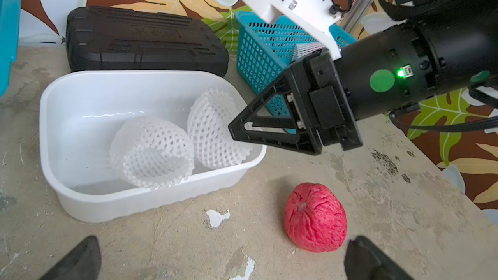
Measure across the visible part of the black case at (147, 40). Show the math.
Physical span ≈ 23.9 cm
Edges: (67, 38), (222, 43)
Span in pixels = √((222 - 67)² + (43 - 38)²) = 155 px
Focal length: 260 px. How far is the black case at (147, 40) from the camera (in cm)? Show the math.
Distance from the camera = focal length × physical span / span in pixels = 260 × 23.9 / 155 = 40.1 cm
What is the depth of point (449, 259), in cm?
39.6
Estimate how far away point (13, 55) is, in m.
0.239
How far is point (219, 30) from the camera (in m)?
0.602
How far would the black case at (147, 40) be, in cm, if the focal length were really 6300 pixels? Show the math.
Distance from the camera = focal length × physical span / span in pixels = 6300 × 23.9 / 155 = 971.4 cm
